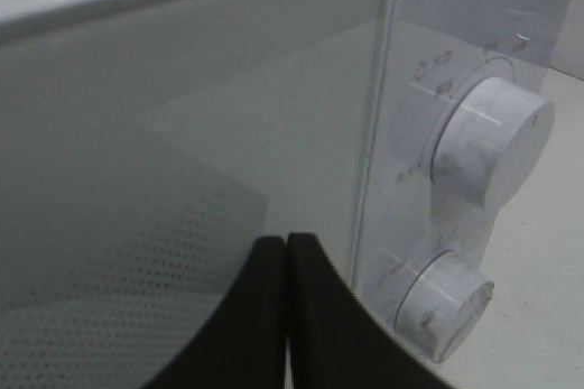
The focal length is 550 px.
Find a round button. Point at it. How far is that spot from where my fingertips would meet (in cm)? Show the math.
Where the fingertips would meet: at (276, 270), depth ~ 12.1 cm
Round button: at (492, 142), depth ~ 15.2 cm
Forward = object depth - fingertip depth = 15.2 - 12.1 = 3.1 cm
Right of the fingertips ~ 5.9 cm
Down from the fingertips ~ -2.7 cm
Straight-line distance = sqrt(forward**2 + right**2 + down**2) = sqrt(3.1**2 + 5.9**2 + (-2.7)**2) = 7.2 cm
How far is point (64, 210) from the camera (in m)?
0.083
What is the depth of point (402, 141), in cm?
14.8
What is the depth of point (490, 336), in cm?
32.5
